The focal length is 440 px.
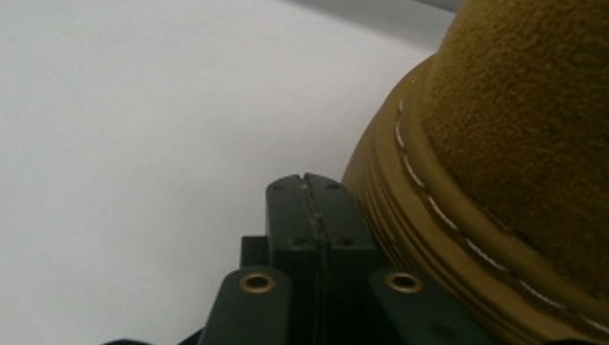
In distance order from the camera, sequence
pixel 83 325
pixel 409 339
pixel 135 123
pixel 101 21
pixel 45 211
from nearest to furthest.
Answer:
pixel 409 339 < pixel 83 325 < pixel 45 211 < pixel 135 123 < pixel 101 21

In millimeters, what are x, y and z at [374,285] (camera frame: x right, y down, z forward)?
(11, 18, 68)

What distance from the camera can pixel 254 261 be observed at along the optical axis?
0.086 m

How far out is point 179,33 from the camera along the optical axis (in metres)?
0.194

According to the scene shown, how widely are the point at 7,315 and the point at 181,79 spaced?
105 millimetres

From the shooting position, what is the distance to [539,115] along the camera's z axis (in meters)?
0.073

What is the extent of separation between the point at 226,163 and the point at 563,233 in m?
0.106

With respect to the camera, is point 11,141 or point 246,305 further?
point 11,141

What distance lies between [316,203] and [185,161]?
0.072 m

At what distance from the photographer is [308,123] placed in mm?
163

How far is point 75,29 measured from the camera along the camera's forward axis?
191 mm

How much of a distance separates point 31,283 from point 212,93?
3.63 inches

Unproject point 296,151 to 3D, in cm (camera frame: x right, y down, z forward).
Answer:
(-0.3, -0.7, 15.4)

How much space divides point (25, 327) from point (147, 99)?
0.300 ft

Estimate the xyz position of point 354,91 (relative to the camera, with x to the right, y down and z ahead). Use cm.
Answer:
(1.9, -3.2, 17.7)

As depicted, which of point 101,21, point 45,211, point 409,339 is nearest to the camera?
point 409,339

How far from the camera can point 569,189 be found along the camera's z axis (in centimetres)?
7.3

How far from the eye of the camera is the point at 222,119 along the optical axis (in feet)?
0.528

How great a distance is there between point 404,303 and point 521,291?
1.8 cm

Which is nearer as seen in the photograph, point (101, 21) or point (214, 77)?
point (214, 77)

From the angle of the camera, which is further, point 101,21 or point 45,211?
point 101,21

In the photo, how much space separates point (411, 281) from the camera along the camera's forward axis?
0.230ft

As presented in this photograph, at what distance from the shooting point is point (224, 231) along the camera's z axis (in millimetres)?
131
